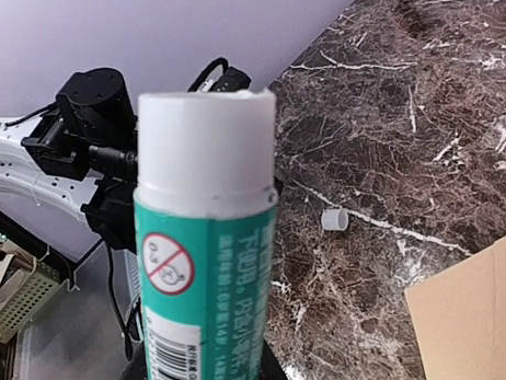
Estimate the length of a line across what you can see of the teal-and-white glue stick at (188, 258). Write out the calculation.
Actual size ≈ 2.1 cm
Edge pixels: (138, 258), (271, 258)
Size in the image = 271 − 138 = 133 px
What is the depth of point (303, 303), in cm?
35.9
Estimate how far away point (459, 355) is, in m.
0.21
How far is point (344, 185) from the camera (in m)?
0.42
